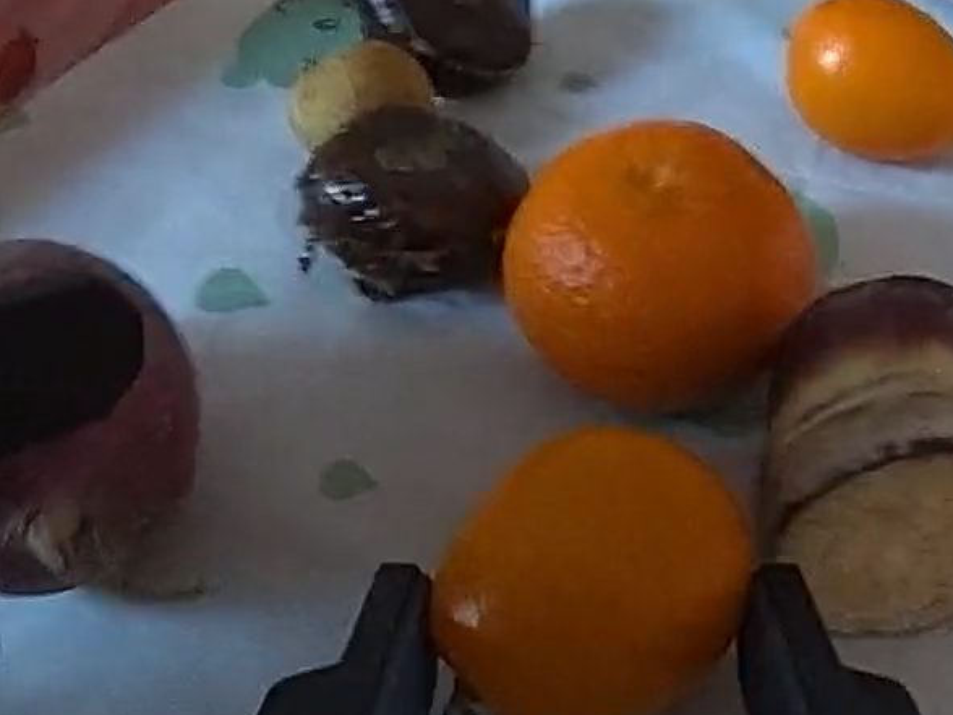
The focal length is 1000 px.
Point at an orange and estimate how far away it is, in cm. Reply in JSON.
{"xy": [590, 584], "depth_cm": 10.5}
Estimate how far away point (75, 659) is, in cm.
12.6
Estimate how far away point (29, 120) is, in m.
0.216
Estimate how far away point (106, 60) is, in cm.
23.3
